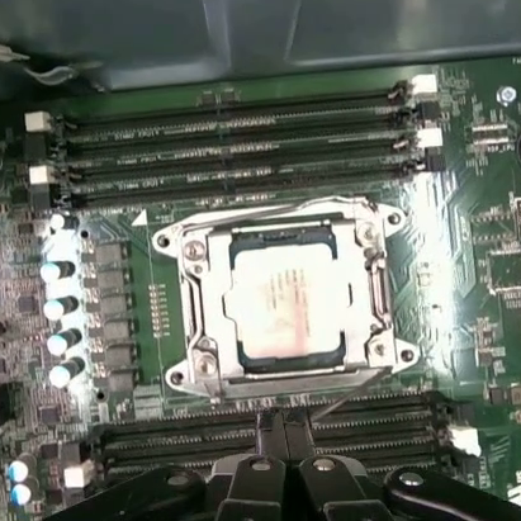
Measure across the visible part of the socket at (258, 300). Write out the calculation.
Real size ≈ 8.3 cm
Endpoints: (182, 308), (388, 288)
Apparent size = √((388 - 182)² + (308 - 288)²) = 207 px
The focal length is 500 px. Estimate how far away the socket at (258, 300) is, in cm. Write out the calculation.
Depth = focal length · real size / apparent size = 500 · 8.3 / 207 = 20.0 cm
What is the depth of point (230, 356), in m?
0.20
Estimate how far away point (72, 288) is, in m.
0.21
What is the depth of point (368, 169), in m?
0.21
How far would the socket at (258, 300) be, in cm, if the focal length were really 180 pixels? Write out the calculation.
Depth = focal length · real size / apparent size = 180 · 8.3 / 207 = 7.2 cm
